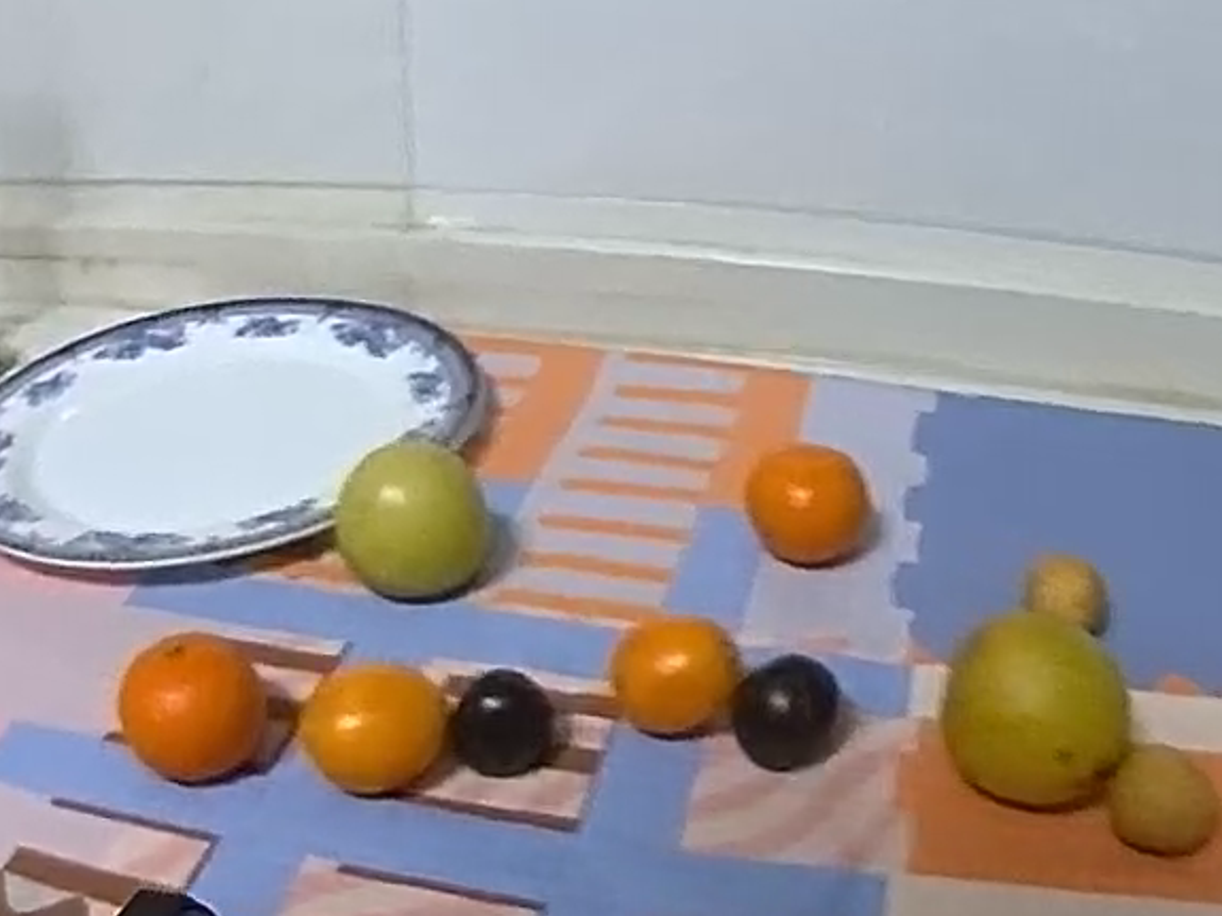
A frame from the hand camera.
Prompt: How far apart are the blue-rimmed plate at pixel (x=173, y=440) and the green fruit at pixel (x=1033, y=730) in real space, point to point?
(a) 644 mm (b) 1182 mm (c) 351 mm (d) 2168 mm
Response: (c) 351 mm

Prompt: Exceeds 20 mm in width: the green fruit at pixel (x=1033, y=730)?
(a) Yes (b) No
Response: (a) Yes

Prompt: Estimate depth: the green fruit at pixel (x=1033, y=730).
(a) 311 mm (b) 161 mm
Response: (a) 311 mm

